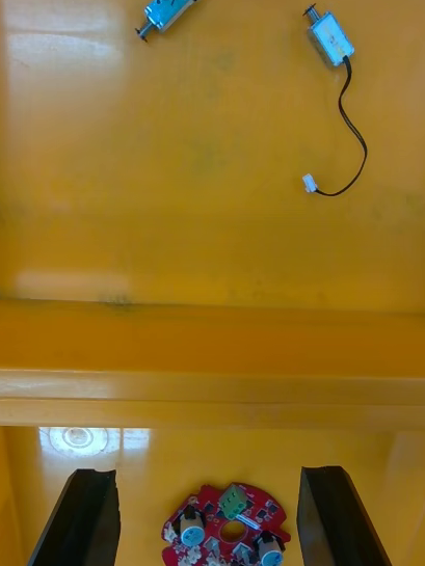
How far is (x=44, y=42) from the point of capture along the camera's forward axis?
18.8 cm

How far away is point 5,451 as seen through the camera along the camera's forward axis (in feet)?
0.864

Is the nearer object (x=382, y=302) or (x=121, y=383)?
(x=121, y=383)

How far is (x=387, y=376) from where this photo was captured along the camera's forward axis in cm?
18.4

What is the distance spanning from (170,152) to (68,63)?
0.061 metres

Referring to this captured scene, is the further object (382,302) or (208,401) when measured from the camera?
(382,302)

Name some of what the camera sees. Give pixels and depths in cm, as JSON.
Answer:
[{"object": "circuit board", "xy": [227, 536], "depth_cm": 29.0}]

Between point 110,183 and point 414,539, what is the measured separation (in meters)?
0.346

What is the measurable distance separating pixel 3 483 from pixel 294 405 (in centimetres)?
20.6

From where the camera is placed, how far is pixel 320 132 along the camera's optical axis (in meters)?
0.208

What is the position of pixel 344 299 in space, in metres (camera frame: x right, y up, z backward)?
(0.078, -0.010, -0.241)

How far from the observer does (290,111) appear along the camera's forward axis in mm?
204

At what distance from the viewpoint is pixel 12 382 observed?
0.570 ft

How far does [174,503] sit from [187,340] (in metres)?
0.154

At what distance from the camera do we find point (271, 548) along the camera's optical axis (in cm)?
28.1

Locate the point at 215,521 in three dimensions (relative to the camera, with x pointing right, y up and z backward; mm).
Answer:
(2, -167, -280)

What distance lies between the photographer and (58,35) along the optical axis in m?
0.187

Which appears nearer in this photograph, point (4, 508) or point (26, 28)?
point (26, 28)
